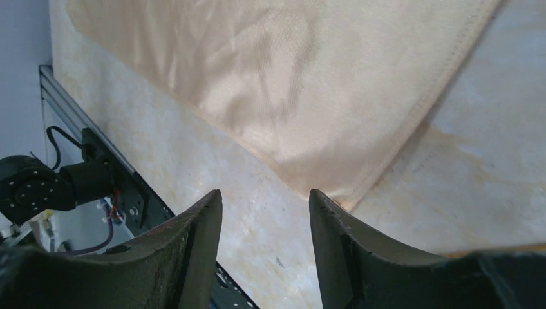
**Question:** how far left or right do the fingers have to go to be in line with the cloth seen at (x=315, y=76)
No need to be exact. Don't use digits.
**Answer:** right: four centimetres

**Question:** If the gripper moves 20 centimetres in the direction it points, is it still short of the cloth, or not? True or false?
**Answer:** false

